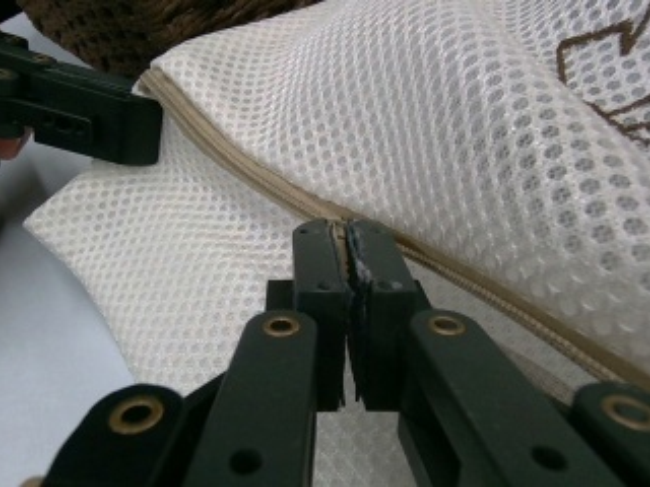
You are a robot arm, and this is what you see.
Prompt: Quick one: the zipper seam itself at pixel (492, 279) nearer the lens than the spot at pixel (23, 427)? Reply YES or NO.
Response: YES

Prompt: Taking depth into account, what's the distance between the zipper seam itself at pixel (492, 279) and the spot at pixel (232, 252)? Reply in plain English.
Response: The straight-line distance between the zipper seam itself at pixel (492, 279) and the spot at pixel (232, 252) is 8.3 cm.

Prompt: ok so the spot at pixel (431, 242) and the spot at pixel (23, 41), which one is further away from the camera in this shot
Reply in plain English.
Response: When the spot at pixel (431, 242) and the spot at pixel (23, 41) are compared by camera distance, the farther is the spot at pixel (23, 41).

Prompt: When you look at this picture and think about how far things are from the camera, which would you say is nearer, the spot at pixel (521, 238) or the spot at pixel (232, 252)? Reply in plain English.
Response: Comparing how far the spot at pixel (521, 238) and the spot at pixel (232, 252) are from the camera, the nearer is the spot at pixel (521, 238).

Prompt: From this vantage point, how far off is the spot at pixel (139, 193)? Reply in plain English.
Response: In camera coordinates, the spot at pixel (139, 193) has a depth of 15.3 cm.

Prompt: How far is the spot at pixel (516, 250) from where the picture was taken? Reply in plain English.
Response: Relative to the camera, the spot at pixel (516, 250) sits at a depth of 9.9 cm.

